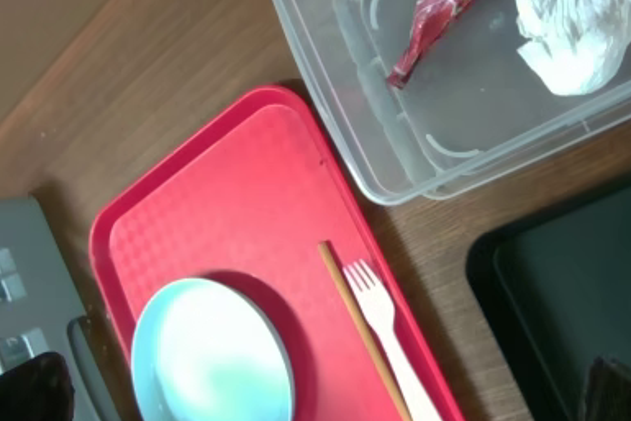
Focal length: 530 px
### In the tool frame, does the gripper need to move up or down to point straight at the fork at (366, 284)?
Move down.

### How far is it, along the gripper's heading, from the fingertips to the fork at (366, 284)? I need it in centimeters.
Roughly 26.7 cm.

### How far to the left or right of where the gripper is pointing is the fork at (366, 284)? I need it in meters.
Maybe 0.029 m right.

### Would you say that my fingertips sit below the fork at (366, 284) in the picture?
Yes.

